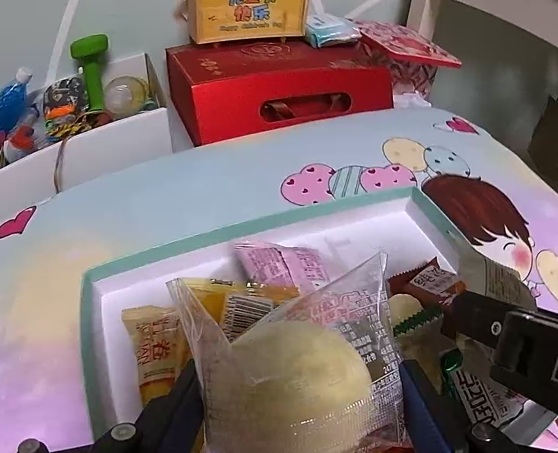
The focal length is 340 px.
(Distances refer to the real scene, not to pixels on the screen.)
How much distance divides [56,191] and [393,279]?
38.6 centimetres

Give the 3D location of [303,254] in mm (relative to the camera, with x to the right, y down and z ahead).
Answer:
(16, 18, 227)

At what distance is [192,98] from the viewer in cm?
42.1

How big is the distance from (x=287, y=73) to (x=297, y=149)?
154mm

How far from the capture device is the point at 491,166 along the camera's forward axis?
366 mm

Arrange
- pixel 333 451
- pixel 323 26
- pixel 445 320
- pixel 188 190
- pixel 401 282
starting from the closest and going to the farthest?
pixel 333 451
pixel 445 320
pixel 401 282
pixel 188 190
pixel 323 26

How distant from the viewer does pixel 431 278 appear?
0.223 m

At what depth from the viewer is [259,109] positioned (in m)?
0.462

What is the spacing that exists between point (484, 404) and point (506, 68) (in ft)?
4.309

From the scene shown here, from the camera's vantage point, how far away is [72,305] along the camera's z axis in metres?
0.231

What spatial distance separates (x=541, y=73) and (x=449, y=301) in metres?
1.525

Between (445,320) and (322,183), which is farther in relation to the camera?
(322,183)

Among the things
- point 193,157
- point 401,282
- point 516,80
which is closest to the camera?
point 401,282

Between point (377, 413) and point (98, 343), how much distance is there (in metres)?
0.191

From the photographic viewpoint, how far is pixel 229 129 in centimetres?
45.2

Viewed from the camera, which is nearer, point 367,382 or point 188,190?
point 367,382

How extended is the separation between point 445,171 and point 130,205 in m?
0.335

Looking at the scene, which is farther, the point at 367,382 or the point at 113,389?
the point at 113,389

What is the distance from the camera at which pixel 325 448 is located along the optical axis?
0.090m

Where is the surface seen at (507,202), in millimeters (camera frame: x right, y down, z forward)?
(251, -36, 318)

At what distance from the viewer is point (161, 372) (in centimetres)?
16.2

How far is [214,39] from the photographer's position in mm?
528

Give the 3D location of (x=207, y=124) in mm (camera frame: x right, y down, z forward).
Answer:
(-96, -137, 437)
